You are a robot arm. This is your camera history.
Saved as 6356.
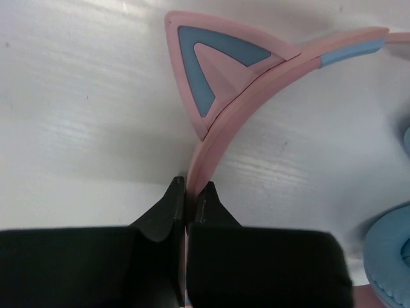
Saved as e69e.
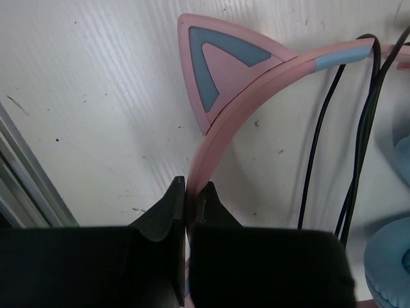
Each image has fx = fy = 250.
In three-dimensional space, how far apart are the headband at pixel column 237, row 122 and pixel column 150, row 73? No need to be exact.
That's roughly 7 cm.
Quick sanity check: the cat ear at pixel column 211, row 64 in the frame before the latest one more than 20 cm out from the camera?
no
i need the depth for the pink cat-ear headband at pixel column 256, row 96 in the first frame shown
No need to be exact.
Depth: 11 cm.
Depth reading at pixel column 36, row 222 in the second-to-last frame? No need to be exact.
The camera is 16 cm from pixel column 36, row 222 in the second-to-last frame.
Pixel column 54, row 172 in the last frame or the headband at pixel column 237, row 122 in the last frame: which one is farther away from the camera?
Pixel column 54, row 172 in the last frame is the more distant one.
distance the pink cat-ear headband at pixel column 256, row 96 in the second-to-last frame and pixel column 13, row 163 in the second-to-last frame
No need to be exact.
About 14 cm.
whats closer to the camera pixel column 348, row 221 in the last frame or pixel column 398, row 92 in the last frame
Pretty sure it's pixel column 398, row 92 in the last frame.
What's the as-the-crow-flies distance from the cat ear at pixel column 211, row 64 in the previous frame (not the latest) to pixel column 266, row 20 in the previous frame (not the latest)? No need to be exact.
~4 cm
